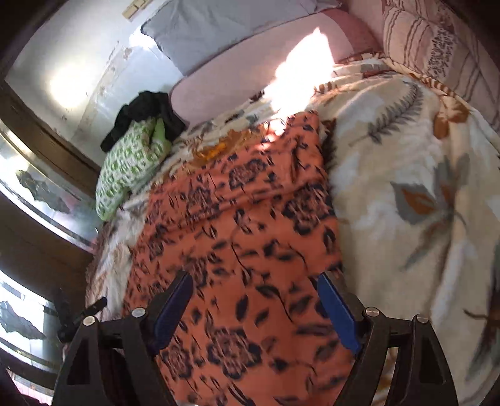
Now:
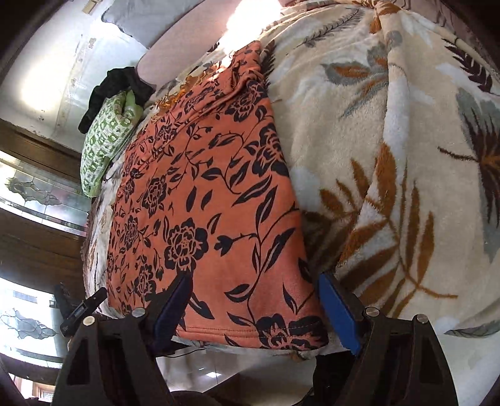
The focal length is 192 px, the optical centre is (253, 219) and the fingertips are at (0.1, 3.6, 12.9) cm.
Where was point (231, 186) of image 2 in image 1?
[290, 314]
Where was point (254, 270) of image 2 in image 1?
[307, 392]
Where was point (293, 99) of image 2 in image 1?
[362, 226]
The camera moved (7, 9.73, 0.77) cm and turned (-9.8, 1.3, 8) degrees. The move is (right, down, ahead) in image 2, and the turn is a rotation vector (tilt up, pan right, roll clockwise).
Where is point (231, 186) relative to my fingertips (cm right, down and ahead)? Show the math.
In image 1: (290, 314)
Lens distortion: too large to triangulate
Depth by eye ≈ 19.3 cm
Right of the camera = (x − centre x) × depth ÷ focal length = (231 − 253) × 19.3 ÷ 192 = -2.2 cm
Down from the camera = (y − centre y) × depth ÷ focal length = (186 − 219) × 19.3 ÷ 192 = -3.3 cm
From the fingertips = (right, down, depth) − fingertips = (-2.2, -3.3, 19.3) − (0.1, 3.6, 12.9) = (-2.3, -6.9, 6.4) cm
Between the fingers? no
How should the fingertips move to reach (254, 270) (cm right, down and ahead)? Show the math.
In image 1: (307, 392)
Lens distortion: too large to triangulate
Depth by eye ≈ 14.9 cm
Right of the camera = (x − centre x) × depth ÷ focal length = (254 − 253) × 14.9 ÷ 192 = 0.1 cm
Down from the camera = (y − centre y) × depth ÷ focal length = (270 − 219) × 14.9 ÷ 192 = 4.0 cm
From the fingertips = (right, down, depth) − fingertips = (0.1, 4.0, 14.9) − (0.1, 3.6, 12.9) = (0.0, 0.4, 2.0) cm
Between the fingers? no
